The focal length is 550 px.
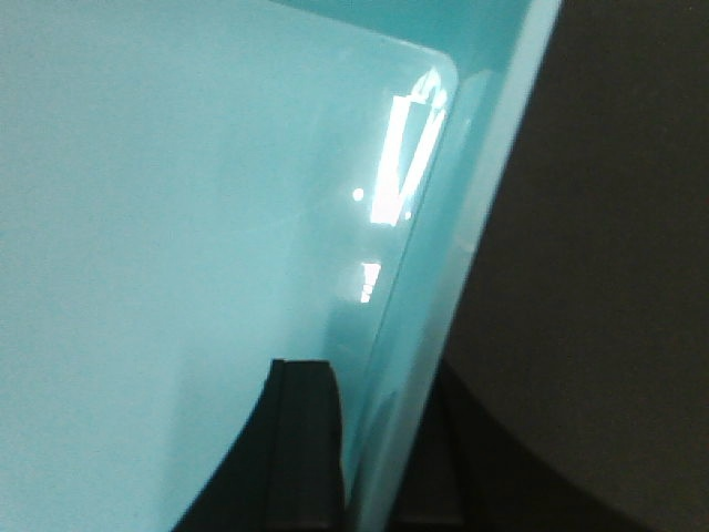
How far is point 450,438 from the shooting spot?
8.1cm

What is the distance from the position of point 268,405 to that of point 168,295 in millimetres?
88

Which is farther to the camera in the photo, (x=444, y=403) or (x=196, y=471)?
(x=196, y=471)

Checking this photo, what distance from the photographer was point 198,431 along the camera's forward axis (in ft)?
0.573

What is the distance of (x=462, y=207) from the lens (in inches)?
5.35

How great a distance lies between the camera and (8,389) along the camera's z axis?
172 millimetres

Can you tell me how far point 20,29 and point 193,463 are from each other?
0.461 ft

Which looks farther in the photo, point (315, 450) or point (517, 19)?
point (517, 19)

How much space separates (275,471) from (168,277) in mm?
105

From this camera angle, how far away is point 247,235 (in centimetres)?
16.5

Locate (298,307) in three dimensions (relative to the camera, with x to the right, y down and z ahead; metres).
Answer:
(-0.017, 0.018, 0.169)

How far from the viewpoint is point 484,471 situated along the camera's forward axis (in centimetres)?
7.1

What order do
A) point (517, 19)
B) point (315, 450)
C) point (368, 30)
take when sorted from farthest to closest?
point (368, 30) → point (517, 19) → point (315, 450)

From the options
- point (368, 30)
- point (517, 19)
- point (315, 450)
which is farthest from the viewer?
point (368, 30)

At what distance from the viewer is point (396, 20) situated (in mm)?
151

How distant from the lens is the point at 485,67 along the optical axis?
0.136 metres

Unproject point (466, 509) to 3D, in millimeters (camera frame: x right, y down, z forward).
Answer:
(14, 33, 71)

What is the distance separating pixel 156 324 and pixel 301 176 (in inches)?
2.50

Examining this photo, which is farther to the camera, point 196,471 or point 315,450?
point 196,471

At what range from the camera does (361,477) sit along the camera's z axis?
0.090m

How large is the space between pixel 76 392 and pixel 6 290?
0.124 feet

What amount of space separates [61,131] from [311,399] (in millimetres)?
123

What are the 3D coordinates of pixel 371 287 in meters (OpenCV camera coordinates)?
(0.005, 0.012, 0.171)
